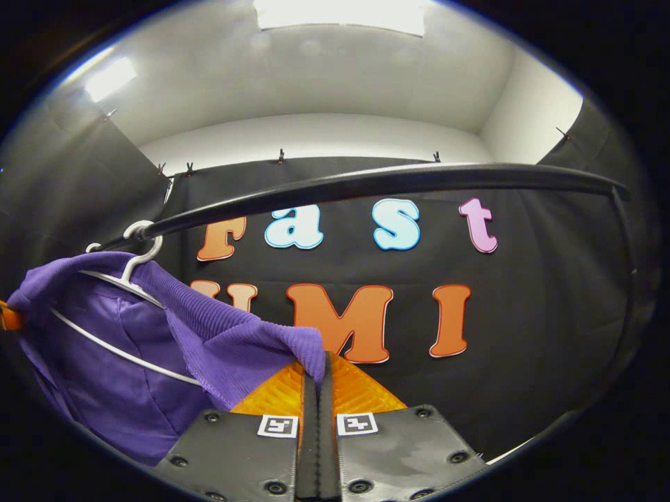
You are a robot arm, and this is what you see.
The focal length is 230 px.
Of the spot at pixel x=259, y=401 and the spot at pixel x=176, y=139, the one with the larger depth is the spot at pixel x=176, y=139.
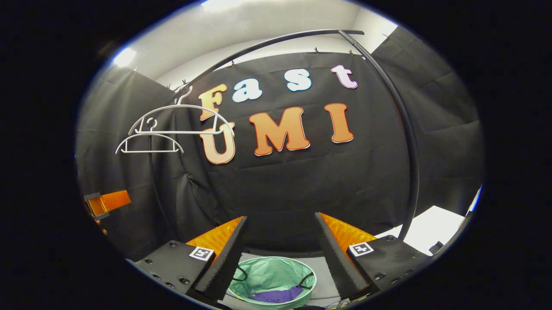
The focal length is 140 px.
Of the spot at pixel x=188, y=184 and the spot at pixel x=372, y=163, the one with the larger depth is the spot at pixel x=188, y=184.
